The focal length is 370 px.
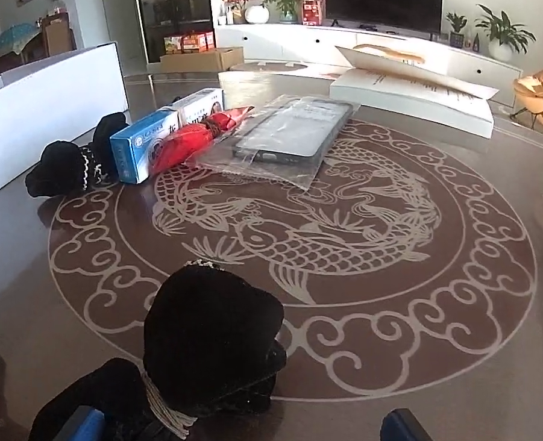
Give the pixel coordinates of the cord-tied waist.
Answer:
(168, 414)

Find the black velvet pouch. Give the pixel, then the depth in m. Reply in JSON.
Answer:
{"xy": [198, 378], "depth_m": 0.113}

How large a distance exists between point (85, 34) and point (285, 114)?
15.378 ft

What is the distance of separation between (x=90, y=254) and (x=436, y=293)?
0.21 metres

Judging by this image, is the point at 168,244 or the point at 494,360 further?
the point at 168,244

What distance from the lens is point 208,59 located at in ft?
9.19

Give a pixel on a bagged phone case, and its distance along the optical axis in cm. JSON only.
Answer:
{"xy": [285, 137], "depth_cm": 31.7}

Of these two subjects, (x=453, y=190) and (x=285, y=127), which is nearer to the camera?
(x=453, y=190)

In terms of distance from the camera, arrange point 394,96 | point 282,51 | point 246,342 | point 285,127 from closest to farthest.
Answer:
1. point 246,342
2. point 285,127
3. point 394,96
4. point 282,51

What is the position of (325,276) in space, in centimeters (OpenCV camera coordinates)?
(2.9, 2.9, 19.4)

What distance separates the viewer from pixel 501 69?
7.106 ft

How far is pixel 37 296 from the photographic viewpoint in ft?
0.61

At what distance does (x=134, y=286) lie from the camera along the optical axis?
0.19 meters

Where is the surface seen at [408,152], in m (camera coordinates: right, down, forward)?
(0.128, -0.069, 0.331)

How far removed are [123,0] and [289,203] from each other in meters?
5.03

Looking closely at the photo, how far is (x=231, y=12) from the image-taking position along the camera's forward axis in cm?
291.0

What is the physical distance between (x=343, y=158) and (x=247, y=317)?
8.70 inches

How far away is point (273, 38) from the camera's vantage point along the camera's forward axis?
2.82m

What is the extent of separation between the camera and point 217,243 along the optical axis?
0.22m

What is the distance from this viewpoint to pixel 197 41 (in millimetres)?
2864

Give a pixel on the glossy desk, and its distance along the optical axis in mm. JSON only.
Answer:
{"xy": [505, 438], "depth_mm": 113}

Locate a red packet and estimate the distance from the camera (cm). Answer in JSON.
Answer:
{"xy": [189, 146], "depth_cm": 28.6}
